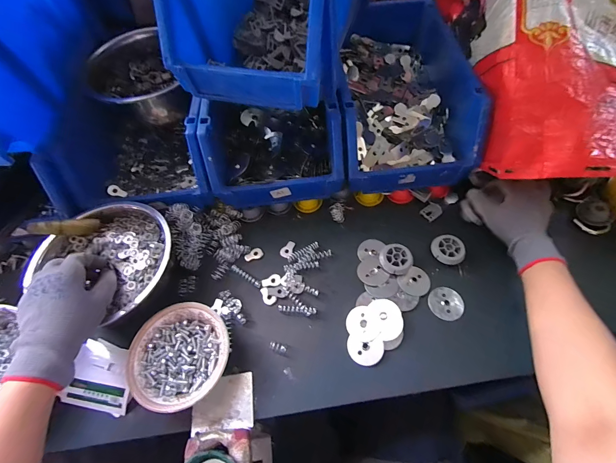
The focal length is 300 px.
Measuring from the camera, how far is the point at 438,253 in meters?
0.439

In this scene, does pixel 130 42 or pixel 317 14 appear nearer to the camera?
pixel 317 14

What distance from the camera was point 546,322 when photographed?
1.036 ft

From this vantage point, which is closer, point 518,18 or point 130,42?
point 518,18

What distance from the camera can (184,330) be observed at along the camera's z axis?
39.6 centimetres

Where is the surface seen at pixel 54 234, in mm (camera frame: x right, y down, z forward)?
(-354, 4, 424)

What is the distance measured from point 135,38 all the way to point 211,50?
21.2 centimetres

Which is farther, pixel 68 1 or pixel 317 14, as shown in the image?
pixel 68 1

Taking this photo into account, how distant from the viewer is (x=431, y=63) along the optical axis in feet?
1.811

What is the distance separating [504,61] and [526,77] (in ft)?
0.116

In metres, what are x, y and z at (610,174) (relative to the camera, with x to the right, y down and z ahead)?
(0.362, -0.068, 0.350)

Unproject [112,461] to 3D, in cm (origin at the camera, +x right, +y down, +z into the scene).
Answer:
(-43.3, 51.0, 66.6)

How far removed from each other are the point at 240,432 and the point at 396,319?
0.763 ft

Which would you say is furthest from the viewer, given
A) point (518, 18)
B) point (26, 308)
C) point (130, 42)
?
point (130, 42)

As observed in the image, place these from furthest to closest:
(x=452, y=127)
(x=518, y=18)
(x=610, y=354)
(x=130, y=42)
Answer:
(x=130, y=42), (x=452, y=127), (x=518, y=18), (x=610, y=354)

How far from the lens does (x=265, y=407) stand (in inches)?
14.64

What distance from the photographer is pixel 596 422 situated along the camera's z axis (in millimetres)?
242

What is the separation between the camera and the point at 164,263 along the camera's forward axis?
0.399 meters

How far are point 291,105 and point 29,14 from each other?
387 millimetres

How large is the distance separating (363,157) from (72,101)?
0.470 m

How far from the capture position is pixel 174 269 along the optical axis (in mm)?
457

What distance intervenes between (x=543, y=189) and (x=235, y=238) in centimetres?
47.2

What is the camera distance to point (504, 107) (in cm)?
38.9
